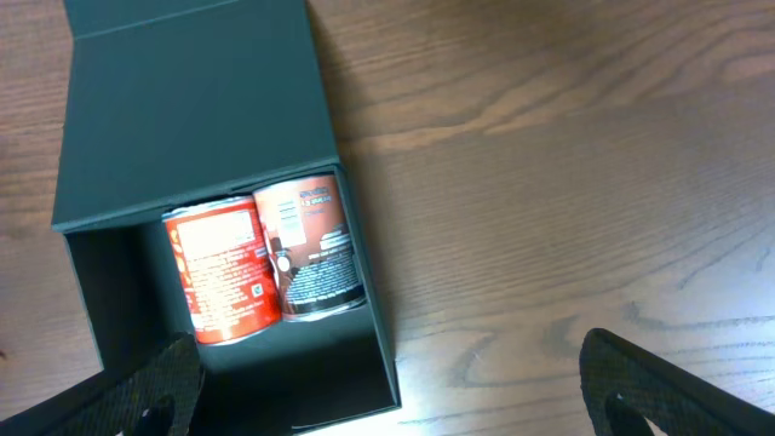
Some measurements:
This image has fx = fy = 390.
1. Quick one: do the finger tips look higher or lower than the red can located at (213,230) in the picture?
In the picture, the finger tips appear lower than the red can located at (213,230).
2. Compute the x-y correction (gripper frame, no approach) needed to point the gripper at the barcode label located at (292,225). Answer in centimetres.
Move the gripper 6.6cm left and 5.1cm down.
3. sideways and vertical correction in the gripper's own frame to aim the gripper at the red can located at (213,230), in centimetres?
Move the gripper 12.2cm left and 5.4cm down.
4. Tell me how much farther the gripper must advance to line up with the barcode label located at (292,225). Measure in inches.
7.0in in the pointing direction.
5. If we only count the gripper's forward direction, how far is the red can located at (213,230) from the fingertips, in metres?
0.177m.
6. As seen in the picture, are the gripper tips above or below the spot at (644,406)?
The gripper tips appear above the spot at (644,406) in the picture.
